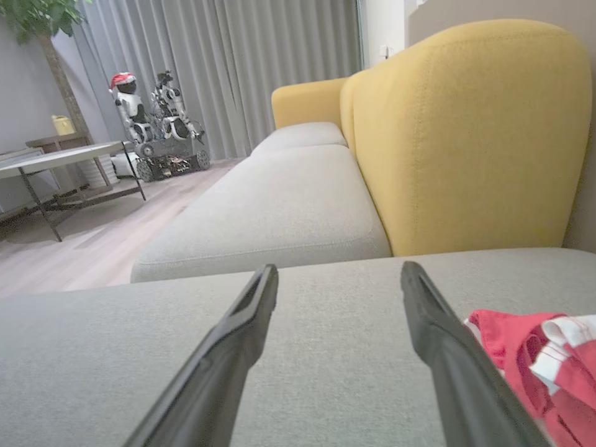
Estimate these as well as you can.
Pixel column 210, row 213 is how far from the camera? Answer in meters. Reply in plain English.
I'd say 0.788 m.
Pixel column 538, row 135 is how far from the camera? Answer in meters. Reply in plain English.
I'd say 0.430 m.
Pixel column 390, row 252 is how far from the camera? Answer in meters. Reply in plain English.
I'd say 0.639 m.
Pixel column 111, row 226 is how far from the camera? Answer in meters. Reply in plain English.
I'd say 2.069 m.
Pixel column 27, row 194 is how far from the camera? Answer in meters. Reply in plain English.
I'd say 2.397 m.
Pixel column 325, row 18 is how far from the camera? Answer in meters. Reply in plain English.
I'd say 3.258 m.
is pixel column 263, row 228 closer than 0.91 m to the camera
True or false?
true
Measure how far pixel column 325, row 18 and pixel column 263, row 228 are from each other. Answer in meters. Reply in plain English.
They're about 3.360 m apart.
